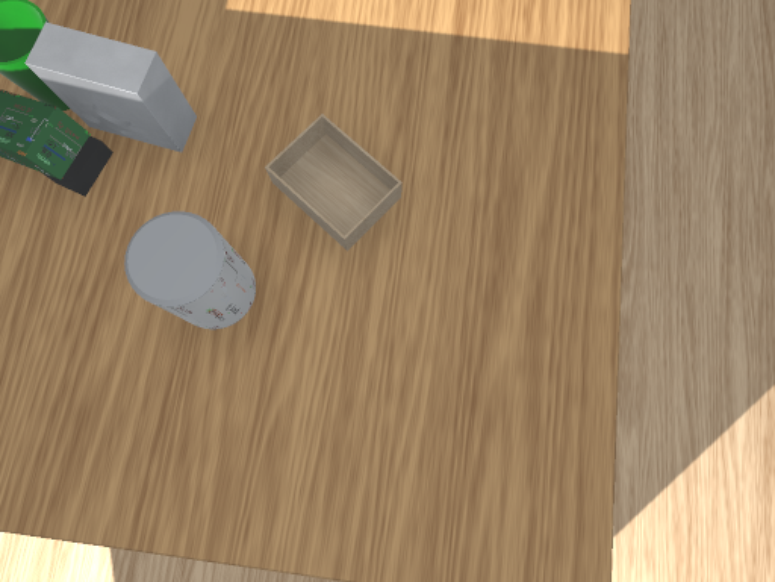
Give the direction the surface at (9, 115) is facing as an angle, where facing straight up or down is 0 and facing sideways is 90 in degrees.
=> 16°
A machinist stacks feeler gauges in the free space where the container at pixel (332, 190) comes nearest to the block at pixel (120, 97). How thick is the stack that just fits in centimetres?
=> 9.7 cm
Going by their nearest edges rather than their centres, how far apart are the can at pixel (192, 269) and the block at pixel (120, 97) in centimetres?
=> 11.1 cm
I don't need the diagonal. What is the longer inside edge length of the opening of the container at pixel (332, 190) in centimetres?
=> 9.8 cm
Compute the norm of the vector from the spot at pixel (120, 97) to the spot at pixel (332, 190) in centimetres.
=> 19.7 cm
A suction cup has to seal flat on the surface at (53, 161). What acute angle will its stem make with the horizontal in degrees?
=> 16°
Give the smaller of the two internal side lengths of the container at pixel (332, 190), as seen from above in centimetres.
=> 7.0 cm
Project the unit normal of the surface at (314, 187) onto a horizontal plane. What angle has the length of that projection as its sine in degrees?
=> 0°
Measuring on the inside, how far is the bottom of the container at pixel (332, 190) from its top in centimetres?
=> 3.2 cm
